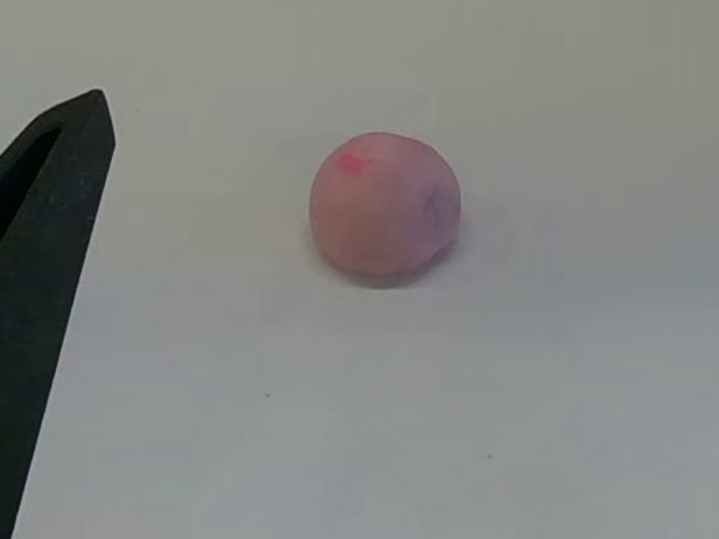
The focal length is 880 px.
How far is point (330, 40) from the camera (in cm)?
49.3
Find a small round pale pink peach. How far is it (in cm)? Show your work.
Pixel: (385, 202)
Edges: (309, 209), (461, 209)
Size in the image = 461 - 309 = 152 px
True size ≈ 5.8 cm
Depth = focal length * true size / size in the image = 880 * 5.8 / 152 = 33.6 cm
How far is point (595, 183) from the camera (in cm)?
39.0
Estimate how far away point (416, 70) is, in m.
0.465
